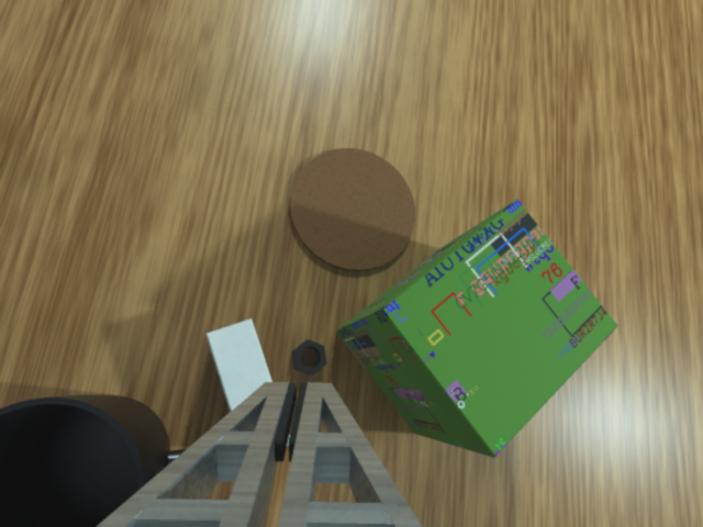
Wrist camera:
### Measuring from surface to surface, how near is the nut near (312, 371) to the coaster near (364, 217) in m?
0.05 m

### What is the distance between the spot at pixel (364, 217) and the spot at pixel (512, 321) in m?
0.13 m

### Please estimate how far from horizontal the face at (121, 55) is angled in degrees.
0°

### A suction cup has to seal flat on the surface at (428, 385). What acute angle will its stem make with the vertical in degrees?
90°

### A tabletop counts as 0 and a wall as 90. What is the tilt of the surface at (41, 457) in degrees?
1°

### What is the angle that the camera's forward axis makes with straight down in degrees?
19°

